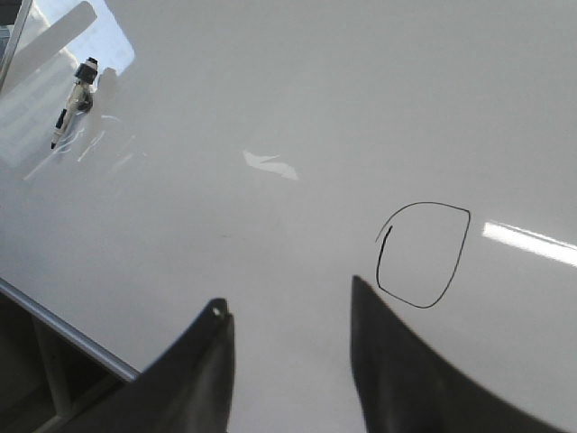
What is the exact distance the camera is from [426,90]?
436mm

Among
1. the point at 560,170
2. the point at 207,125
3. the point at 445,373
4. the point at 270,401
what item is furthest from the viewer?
the point at 207,125

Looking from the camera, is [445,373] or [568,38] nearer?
[445,373]

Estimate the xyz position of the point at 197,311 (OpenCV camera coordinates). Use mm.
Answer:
(-101, 121, 511)

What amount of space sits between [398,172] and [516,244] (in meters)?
0.121

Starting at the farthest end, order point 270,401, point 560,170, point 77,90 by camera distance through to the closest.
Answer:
point 77,90, point 270,401, point 560,170

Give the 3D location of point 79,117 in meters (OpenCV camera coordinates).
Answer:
(-0.296, -0.127, 0.644)

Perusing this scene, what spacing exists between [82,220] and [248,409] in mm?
339

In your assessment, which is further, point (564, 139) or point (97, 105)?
point (97, 105)

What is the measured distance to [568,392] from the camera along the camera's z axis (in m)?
0.346

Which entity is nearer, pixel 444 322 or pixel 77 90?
pixel 444 322

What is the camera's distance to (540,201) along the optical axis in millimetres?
378

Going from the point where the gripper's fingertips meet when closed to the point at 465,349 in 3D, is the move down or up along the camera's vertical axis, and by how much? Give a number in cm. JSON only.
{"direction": "down", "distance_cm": 9.1}

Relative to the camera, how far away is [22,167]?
68.0 cm

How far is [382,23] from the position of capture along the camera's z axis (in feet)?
1.535

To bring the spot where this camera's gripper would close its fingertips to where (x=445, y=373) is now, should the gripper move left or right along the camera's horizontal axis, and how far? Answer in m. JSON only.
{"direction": "right", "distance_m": 0.024}

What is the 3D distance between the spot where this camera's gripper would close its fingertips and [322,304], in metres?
0.338

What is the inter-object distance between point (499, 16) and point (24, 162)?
65.9 cm

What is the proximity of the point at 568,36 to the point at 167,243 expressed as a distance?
1.517 feet

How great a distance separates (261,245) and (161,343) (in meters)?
0.174

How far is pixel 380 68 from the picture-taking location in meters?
0.461

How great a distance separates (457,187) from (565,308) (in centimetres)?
12.9

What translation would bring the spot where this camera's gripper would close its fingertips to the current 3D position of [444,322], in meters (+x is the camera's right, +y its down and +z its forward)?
(0.138, 0.071, 0.277)

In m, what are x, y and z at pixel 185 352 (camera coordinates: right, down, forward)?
(-0.019, 0.028, 0.085)

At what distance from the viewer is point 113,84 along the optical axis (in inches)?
24.61

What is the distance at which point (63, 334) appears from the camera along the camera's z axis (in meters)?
0.602

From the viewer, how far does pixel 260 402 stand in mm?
462
